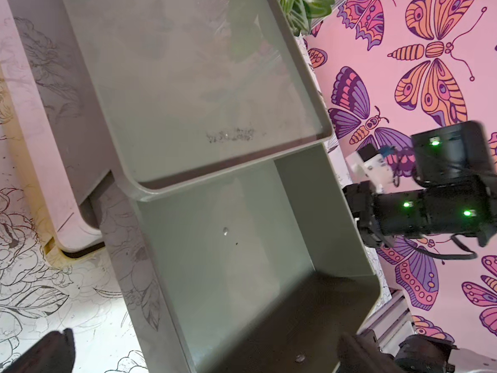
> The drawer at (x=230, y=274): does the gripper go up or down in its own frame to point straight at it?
down
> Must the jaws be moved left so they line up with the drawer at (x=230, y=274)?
no
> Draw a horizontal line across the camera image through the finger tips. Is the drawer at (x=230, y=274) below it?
no
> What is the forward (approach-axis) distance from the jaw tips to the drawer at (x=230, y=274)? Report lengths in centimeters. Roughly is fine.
10
